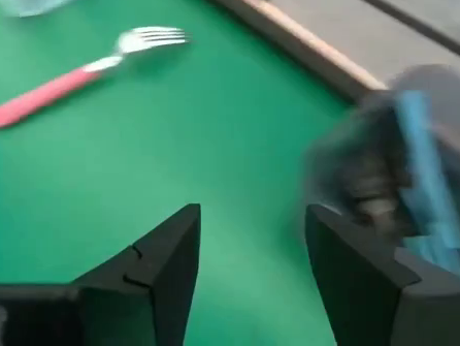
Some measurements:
How much do the fingers need to go left or right to get in line with the fork near x=78, y=77? Answer in a sentence. -> I need to move sideways to line up with the fork near x=78, y=77, and the move is 5.3 in to the left.
How much do I need to move up or down, in my own frame, to center the gripper on the fork near x=78, y=77? Answer in a sentence. -> Looking through the wrist camera, the vertical separation between the gripper's forward line and the fork near x=78, y=77 is 0.8 in up.
Would the fork near x=78, y=77 remain out ahead of the end effector after it moves 20 in forward? Write 1 for yes and 0 for no. -> 0
